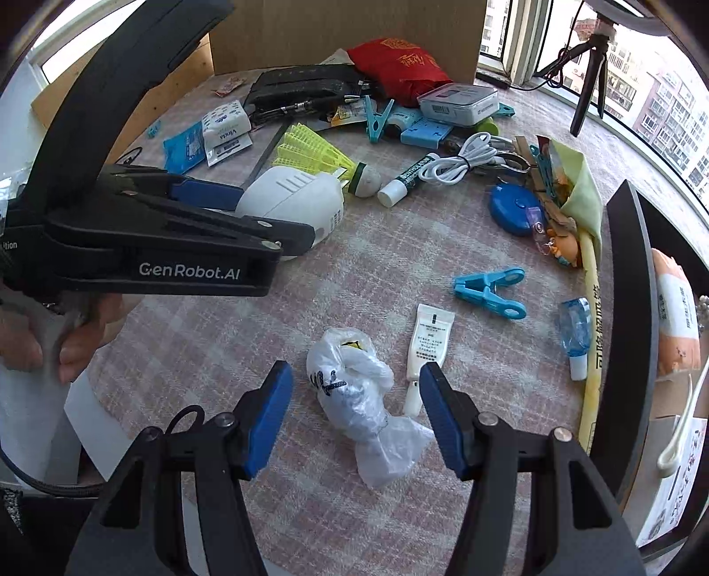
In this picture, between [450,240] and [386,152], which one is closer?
[450,240]

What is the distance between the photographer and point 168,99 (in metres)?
0.350

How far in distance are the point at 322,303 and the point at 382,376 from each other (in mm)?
66

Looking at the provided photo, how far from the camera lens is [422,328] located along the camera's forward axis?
16.0 centimetres

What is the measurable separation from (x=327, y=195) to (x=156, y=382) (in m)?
0.187

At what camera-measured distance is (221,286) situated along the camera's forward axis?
88 mm

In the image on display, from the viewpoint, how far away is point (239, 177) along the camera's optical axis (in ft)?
0.765

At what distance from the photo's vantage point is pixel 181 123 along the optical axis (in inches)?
12.46

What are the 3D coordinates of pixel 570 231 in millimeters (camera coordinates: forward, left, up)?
(161, -168, 50)

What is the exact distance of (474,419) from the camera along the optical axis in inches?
2.93

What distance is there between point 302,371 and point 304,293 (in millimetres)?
51

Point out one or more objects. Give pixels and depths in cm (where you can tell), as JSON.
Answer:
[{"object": "crumpled clear plastic bag", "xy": [359, 390]}, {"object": "white tube", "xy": [428, 346], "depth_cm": 15.4}]

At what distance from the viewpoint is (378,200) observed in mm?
206

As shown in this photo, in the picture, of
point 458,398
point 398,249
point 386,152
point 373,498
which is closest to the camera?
point 458,398

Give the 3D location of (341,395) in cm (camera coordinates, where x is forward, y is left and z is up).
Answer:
(12.3, 0.6, -4.8)

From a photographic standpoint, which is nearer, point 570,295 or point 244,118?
point 570,295

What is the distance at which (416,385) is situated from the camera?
0.145 meters

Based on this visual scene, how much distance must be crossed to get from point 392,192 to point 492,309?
109 millimetres
